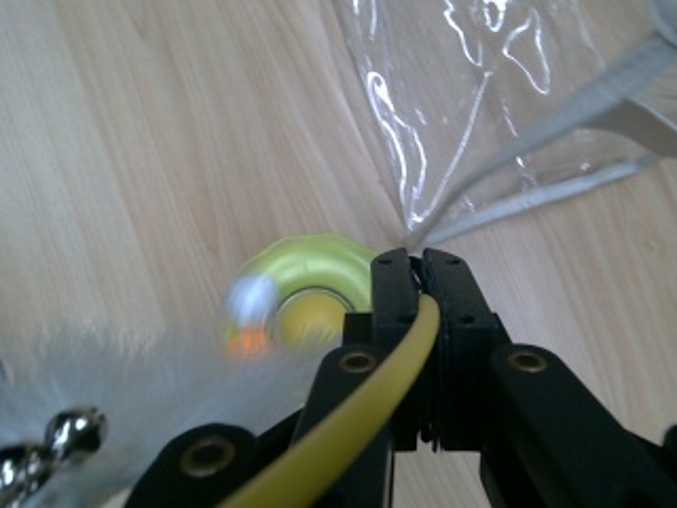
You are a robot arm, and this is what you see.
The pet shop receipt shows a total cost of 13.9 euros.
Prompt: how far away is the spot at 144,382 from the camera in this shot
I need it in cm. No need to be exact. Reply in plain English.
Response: 27 cm.

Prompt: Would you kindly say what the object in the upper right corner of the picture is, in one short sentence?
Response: It is a clear plastic bag with a grey edge.

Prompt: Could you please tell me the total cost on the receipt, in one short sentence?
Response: The total cost is 13.9 euros.

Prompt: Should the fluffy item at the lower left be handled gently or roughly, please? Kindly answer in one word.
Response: Gently

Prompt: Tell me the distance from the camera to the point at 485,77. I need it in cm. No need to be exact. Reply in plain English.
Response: The depth is 32 cm.

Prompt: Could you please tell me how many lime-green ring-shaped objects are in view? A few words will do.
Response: Just one

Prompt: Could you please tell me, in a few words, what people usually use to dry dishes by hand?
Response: A tea towel

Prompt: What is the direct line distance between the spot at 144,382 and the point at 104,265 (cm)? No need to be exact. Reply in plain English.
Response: My estimate is 7 cm.

